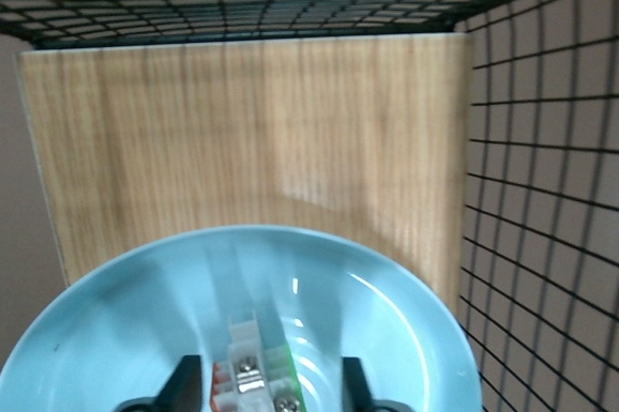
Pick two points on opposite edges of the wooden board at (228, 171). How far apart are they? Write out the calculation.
Physical span ≈ 15.0 cm
Endpoints: (42, 171), (464, 171)
Apparent span = 464 − 42 = 422 px
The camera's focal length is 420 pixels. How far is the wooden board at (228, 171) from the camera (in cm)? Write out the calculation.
Distance from the camera = focal length × physical span ÷ apparent span = 420 × 15.0 ÷ 422 = 14.9 cm
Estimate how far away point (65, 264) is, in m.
0.15
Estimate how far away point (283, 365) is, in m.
0.15
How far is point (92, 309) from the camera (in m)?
0.14
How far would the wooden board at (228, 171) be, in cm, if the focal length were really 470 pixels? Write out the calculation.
Distance from the camera = focal length × physical span ÷ apparent span = 470 × 15.0 ÷ 422 = 16.7 cm
